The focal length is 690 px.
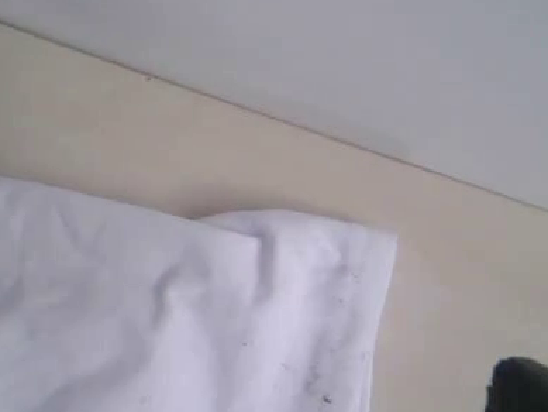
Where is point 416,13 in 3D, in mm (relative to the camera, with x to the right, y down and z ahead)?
(44, -60, 225)

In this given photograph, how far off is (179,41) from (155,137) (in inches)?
2.23

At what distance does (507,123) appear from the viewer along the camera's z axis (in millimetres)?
260

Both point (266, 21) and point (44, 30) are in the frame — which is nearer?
point (266, 21)

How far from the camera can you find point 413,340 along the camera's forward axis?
28.7 centimetres

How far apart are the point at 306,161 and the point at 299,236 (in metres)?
0.04

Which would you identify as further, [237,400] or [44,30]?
[44,30]

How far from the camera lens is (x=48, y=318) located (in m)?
0.32

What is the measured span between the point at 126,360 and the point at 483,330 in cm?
14.9

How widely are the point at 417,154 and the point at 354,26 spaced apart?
8.5cm

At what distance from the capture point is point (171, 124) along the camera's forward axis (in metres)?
0.36

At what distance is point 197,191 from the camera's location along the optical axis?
0.34 m

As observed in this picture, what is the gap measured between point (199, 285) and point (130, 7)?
0.13 m

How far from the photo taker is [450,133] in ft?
0.94

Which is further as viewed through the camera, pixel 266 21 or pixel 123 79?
pixel 123 79

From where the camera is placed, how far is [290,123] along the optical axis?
0.34 m

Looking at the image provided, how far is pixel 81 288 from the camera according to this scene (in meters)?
0.32

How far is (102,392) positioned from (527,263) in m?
0.19

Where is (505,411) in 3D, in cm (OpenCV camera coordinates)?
(3.7, 3.3, 11.7)

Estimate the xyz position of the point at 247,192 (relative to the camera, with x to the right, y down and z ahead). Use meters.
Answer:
(-0.013, -0.006, 0.332)

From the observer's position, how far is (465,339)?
11.20 inches
